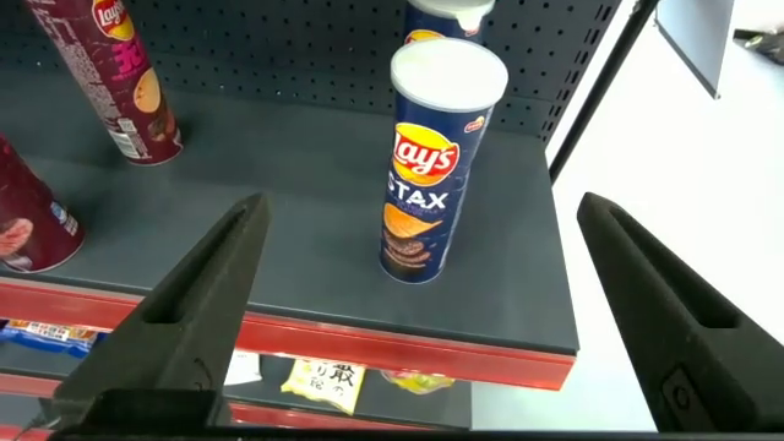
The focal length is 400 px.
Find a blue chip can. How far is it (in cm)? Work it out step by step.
Location: (439, 18)
Opposite edges: (406, 22), (484, 22)
Apparent size = 484 - 406 = 78 px
Real size ≈ 6.0 cm
Depth = focal length × real size / apparent size = 400 × 6.0 / 78 = 30.8 cm
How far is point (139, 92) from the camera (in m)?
0.383
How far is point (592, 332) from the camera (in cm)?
134.8
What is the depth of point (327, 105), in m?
0.534
